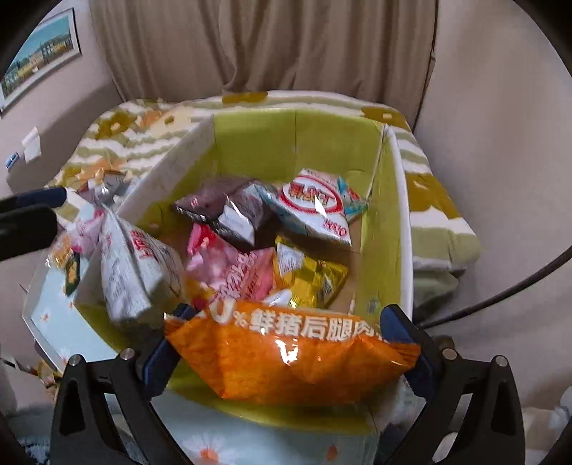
is the spot at pixel (363, 86) closer than 50 cm to the camera
Answer:
Nope.
is the spot at pixel (321, 102) closer than 60 cm to the camera
Answer:
Nope.
is the spot at pixel (138, 293) closer than 4 cm to the camera
Answer:
Nope.
is the spot at pixel (208, 219) closer than 10 cm to the camera
Answer:
Nope.
is the spot at pixel (438, 298) closer than 30 cm to the camera
Answer:
Nope.
is the spot at pixel (169, 172) closer than 40 cm to the camera
Answer:
Yep.
How far into the scene is the spot at pixel (202, 176), counting from the camera? Answer in cm.
Answer:
About 28.0 cm.
